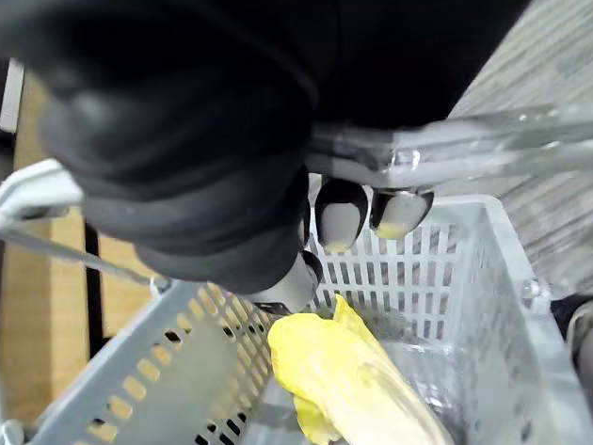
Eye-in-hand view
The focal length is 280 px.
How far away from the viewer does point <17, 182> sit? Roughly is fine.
Approx. 9 centimeters
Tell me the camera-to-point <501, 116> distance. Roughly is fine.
Approx. 7 centimeters
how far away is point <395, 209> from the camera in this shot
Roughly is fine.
Approx. 10 centimeters
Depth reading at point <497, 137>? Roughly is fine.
Approx. 6 centimeters
